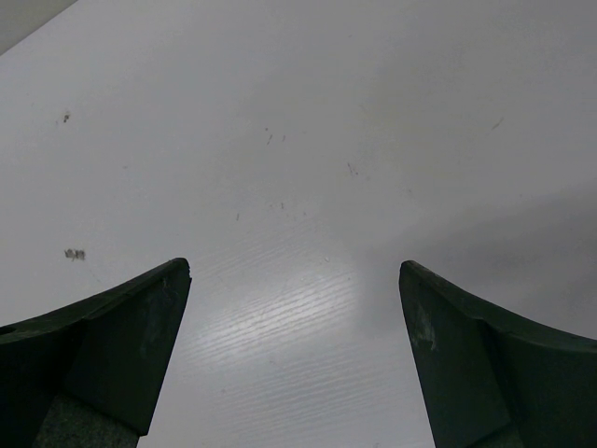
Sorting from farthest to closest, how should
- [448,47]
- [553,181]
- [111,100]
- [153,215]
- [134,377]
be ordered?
1. [111,100]
2. [153,215]
3. [448,47]
4. [553,181]
5. [134,377]

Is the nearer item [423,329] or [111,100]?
[423,329]

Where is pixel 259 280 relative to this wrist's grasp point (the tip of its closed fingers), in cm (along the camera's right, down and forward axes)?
(-3.7, 3.5, 18.7)

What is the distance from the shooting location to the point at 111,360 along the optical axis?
9.4cm

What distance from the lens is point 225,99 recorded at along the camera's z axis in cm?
37.4

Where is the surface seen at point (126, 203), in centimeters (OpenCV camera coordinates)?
(-19.6, -2.0, 39.5)

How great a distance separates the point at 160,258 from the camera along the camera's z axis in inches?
14.65

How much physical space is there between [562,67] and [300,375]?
0.327 metres

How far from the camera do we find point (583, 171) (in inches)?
10.64

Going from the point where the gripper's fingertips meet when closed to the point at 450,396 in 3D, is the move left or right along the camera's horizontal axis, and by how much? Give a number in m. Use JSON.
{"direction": "right", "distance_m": 0.043}

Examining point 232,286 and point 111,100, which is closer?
point 232,286

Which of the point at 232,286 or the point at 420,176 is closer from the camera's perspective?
the point at 420,176

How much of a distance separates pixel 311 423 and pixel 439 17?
1.205 feet

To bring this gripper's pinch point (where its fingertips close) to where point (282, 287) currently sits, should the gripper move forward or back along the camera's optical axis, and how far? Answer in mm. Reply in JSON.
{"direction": "forward", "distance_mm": 180}

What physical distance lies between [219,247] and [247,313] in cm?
6.8

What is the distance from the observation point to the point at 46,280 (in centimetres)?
41.6

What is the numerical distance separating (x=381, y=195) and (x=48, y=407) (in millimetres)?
274

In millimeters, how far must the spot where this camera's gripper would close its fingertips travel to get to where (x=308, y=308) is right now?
180

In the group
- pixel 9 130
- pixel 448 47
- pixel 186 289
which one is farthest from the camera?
pixel 9 130

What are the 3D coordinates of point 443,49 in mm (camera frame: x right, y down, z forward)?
(118, -149, 314)

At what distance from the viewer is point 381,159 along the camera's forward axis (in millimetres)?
318

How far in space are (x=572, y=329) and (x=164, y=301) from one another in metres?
0.279

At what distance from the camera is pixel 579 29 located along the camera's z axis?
11.17 inches

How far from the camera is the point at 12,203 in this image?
1.473 feet

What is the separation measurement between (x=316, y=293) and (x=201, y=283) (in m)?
0.116

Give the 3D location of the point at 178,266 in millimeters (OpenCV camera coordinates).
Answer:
(-49, 17, 140)

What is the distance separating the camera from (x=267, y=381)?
0.322m
